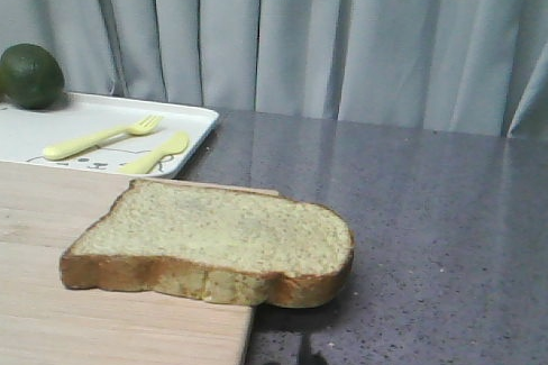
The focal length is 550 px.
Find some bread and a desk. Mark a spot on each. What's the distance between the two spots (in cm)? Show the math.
Bread: at (215, 244), depth ≈ 28.9 cm
Desk: at (467, 331), depth ≈ 29.9 cm
Difference across the image ≈ 14.3 cm
Depth difference = 29.9 - 28.9 = 1.0 cm
Straight-line distance = √(difference across the image² + depth difference²) = √(14.3² + 1.0²) = 14.3 cm
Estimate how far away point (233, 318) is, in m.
0.260
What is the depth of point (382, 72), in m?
0.714
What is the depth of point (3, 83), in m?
0.609
